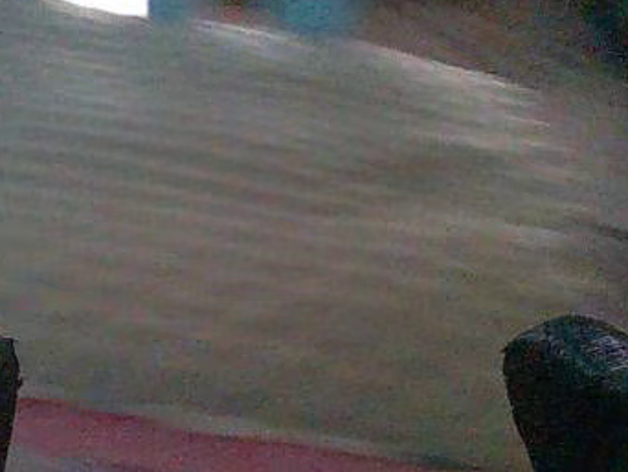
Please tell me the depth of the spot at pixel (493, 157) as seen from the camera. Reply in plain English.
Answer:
Maybe 0.405 m.
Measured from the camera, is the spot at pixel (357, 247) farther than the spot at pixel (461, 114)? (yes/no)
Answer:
no
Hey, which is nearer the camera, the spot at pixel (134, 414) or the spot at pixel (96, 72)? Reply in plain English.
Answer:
The spot at pixel (134, 414) is closest.
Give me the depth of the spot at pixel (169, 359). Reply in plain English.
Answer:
Roughly 0.271 m.
